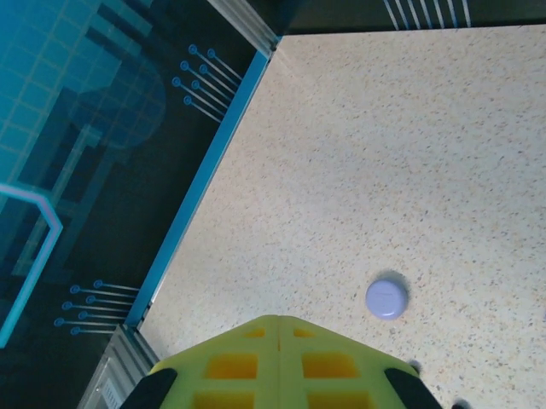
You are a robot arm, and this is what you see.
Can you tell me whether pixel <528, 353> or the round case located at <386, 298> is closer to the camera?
Pixel <528, 353>.
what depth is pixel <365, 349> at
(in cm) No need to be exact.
Around 7 cm.
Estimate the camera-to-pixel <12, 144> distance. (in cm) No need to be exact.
The camera is 53 cm from pixel <12, 144>.
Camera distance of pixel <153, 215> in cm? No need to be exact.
Around 73 cm.
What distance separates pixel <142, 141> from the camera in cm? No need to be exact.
Its depth is about 66 cm.
